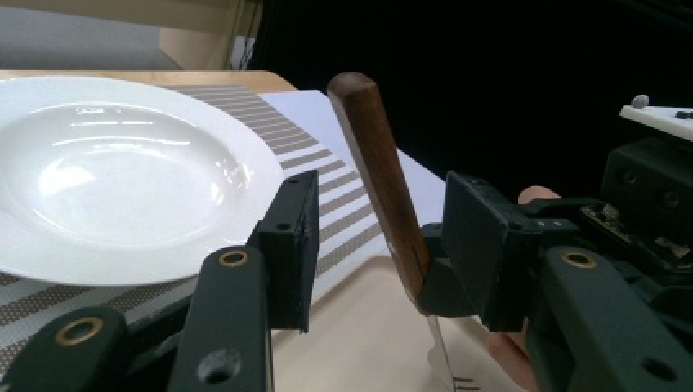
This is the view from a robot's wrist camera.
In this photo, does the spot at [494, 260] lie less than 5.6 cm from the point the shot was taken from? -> no
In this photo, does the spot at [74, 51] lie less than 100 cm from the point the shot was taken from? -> no
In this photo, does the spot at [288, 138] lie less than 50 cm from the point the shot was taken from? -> yes
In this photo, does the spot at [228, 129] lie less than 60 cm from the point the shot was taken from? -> yes
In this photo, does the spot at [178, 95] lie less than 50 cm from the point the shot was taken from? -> yes
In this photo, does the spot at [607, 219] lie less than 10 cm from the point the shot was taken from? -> no
